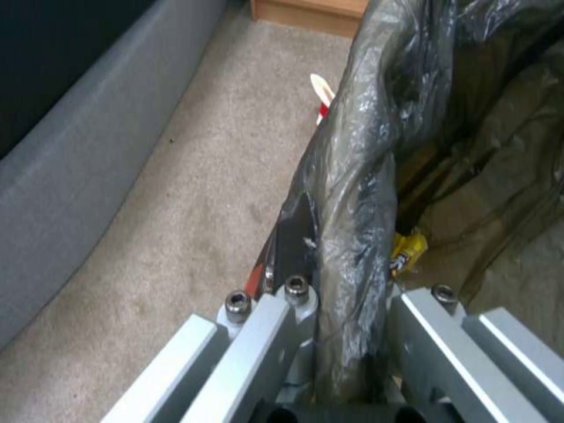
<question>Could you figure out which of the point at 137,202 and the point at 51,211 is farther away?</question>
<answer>the point at 137,202</answer>
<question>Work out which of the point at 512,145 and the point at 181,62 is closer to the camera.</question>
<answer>the point at 512,145</answer>
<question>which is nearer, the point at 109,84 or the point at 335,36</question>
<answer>the point at 109,84</answer>
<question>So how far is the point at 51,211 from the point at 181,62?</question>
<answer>approximately 391mm</answer>
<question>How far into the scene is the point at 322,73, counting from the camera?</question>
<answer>approximately 771mm</answer>
